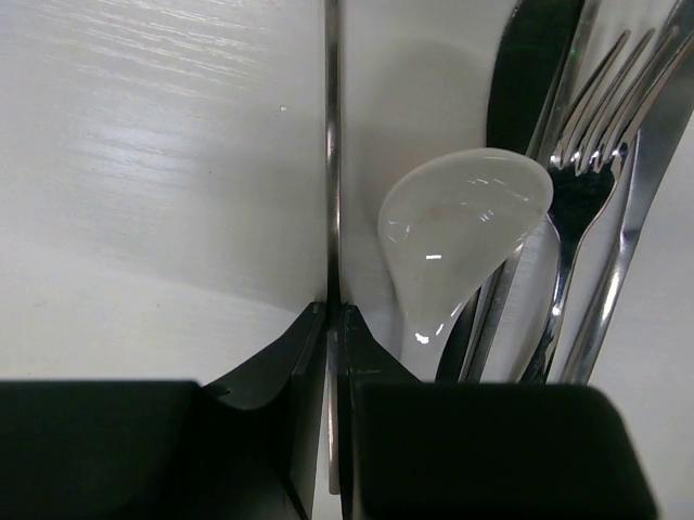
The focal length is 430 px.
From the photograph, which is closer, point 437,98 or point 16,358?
point 437,98

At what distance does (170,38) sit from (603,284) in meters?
0.15

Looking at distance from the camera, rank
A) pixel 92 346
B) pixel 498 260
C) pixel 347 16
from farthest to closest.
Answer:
pixel 92 346, pixel 498 260, pixel 347 16

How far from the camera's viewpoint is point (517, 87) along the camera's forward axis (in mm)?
106

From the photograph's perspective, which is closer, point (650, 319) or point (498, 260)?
point (498, 260)

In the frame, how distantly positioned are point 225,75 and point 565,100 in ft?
0.28

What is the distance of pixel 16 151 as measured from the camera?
0.360 ft

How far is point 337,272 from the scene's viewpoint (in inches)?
5.46

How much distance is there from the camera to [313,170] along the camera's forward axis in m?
0.12

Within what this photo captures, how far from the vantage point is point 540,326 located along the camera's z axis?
158 mm

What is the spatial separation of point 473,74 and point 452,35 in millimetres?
11

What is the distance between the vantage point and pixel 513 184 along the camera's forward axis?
0.11 m

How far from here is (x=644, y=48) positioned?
10.2cm

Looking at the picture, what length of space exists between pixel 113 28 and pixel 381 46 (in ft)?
0.20

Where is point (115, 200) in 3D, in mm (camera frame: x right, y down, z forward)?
(-66, -18, 120)

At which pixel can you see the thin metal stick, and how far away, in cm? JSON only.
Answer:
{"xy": [333, 163], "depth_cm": 11.6}

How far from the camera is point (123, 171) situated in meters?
0.12

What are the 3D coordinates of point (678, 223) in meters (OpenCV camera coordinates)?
(0.105, -0.013, 0.133)
